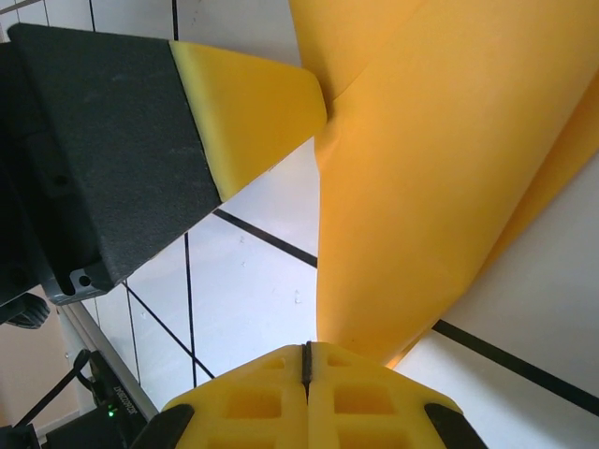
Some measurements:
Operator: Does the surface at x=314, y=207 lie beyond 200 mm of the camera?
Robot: no
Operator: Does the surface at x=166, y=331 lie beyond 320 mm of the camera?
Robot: no
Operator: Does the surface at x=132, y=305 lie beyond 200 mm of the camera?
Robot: yes
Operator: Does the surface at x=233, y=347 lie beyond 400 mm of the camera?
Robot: no
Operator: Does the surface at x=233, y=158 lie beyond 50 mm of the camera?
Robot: yes
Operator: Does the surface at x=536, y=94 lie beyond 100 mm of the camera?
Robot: no
